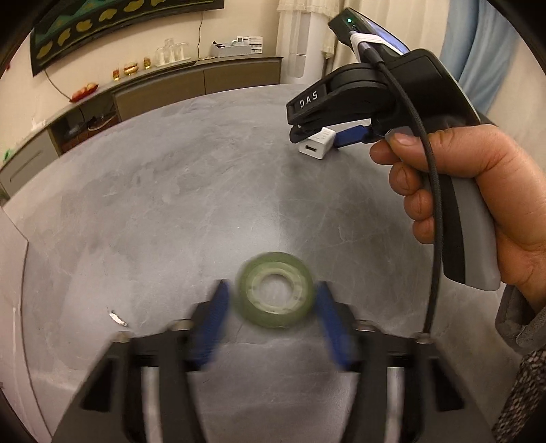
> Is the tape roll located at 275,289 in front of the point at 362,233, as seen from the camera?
Yes.
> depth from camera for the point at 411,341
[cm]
Roughly 6.5 centimetres.
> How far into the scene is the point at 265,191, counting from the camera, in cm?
Roughly 18.3 centimetres.
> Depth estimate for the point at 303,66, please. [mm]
Roughly 1219 millimetres.
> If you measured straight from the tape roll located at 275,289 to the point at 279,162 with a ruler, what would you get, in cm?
Roughly 13.7 centimetres.
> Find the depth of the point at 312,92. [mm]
Roughly 122 millimetres.
